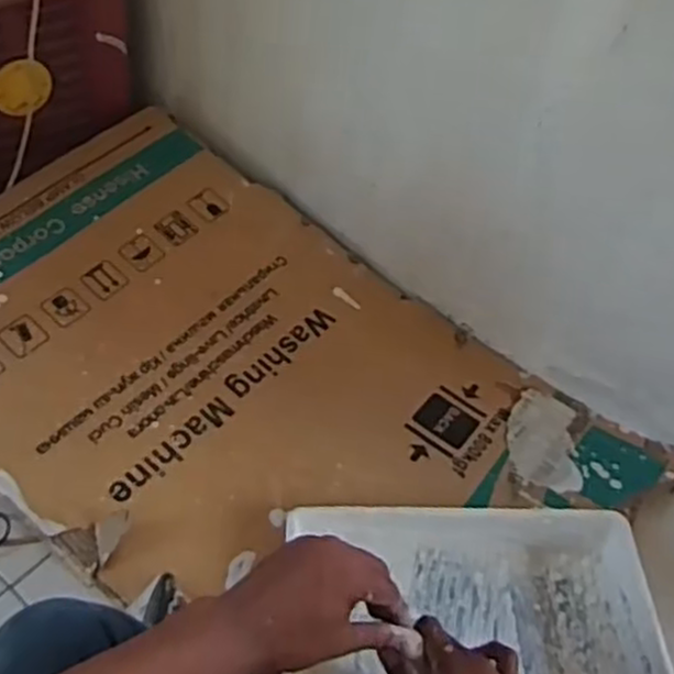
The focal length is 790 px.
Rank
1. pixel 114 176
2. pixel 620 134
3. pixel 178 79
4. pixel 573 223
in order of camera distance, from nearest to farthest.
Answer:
pixel 620 134, pixel 573 223, pixel 114 176, pixel 178 79

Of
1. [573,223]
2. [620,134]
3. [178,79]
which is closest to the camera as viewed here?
[620,134]

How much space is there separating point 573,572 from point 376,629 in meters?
0.365

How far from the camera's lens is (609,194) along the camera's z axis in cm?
93.3

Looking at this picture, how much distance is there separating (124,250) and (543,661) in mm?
728

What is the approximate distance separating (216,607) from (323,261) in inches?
27.45

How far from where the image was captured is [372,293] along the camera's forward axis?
1215mm

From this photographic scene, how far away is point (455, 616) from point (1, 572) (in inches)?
19.19

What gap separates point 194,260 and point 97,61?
375 mm

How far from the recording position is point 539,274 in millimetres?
1075

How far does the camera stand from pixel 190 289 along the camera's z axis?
1130 millimetres

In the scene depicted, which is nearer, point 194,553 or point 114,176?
point 194,553

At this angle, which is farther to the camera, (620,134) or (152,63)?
(152,63)

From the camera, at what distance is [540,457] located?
107.2cm

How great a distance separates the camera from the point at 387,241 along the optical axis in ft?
3.983

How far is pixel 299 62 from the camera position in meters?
1.135

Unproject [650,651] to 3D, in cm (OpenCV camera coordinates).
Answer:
(29.1, 29.0, 83.5)

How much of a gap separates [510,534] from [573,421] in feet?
0.843

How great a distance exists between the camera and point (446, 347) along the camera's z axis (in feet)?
3.887

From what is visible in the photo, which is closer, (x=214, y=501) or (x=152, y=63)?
(x=214, y=501)

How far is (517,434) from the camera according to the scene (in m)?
1.093

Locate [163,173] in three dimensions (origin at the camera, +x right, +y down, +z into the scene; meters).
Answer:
(-0.277, -0.263, 1.218)

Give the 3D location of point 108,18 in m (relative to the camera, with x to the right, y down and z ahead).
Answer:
(-0.363, -0.507, 1.178)
